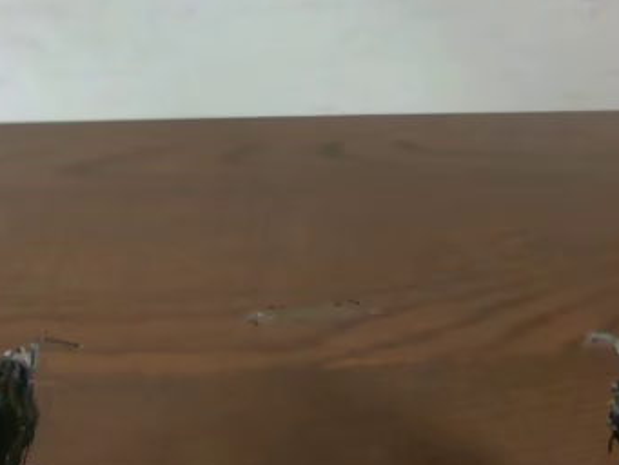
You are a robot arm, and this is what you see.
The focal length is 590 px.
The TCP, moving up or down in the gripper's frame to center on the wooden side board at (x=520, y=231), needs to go 138 mm down.
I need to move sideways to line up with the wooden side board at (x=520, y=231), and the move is 160 mm right.
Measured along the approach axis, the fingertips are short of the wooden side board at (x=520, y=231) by 334 mm.
